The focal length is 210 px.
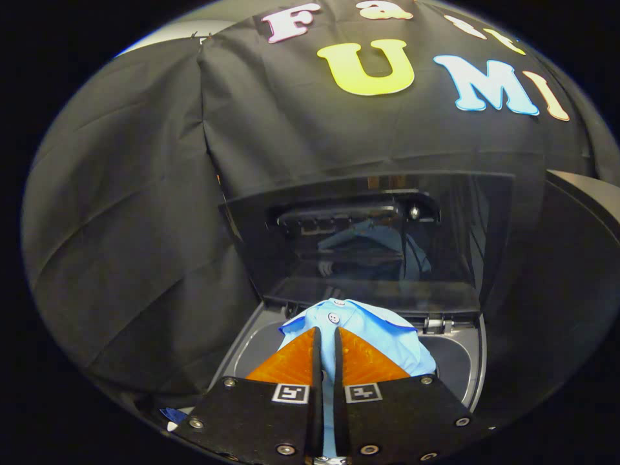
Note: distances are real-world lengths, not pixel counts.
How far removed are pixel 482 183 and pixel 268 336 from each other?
1.153 ft

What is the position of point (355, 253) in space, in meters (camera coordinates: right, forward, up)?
(0.050, 0.231, -0.027)

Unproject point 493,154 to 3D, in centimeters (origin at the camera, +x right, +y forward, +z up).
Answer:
(59.4, 45.6, 31.3)

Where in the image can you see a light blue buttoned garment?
(367, 325)

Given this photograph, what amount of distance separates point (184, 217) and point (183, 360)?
2.062 feet

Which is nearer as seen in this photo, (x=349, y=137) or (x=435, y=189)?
(x=435, y=189)

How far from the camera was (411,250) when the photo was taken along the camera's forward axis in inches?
8.03

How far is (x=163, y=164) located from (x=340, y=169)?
595 mm

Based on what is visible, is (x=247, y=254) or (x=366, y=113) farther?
(x=366, y=113)

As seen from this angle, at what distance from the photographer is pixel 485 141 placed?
1.473ft

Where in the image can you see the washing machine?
[473,367]

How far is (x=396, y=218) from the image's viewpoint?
0.612 ft

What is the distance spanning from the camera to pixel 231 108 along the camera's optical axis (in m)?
0.590

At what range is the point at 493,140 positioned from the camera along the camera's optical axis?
1.416 ft

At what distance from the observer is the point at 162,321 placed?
54.3 centimetres

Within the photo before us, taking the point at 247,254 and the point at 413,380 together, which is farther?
the point at 247,254

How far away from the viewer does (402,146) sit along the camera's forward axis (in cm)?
57.8

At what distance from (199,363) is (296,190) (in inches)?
35.34

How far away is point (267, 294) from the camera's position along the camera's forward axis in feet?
1.129
